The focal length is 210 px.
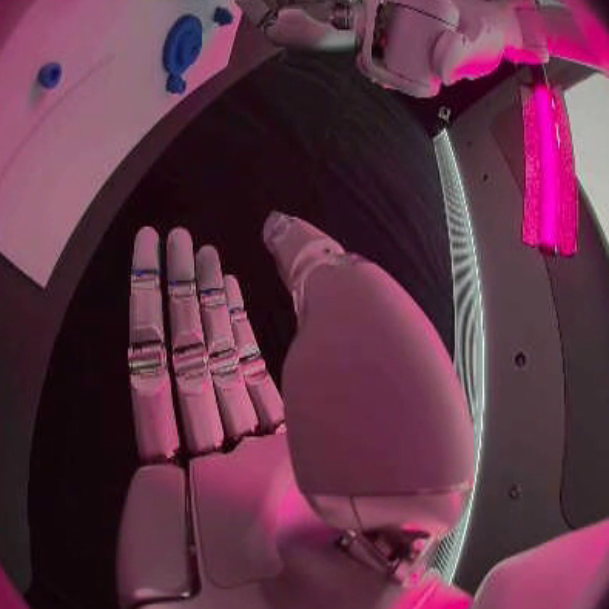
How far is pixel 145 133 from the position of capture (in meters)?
0.178

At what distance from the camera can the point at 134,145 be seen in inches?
6.72

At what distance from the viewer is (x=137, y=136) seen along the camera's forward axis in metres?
0.167

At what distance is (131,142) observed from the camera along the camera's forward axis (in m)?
0.162
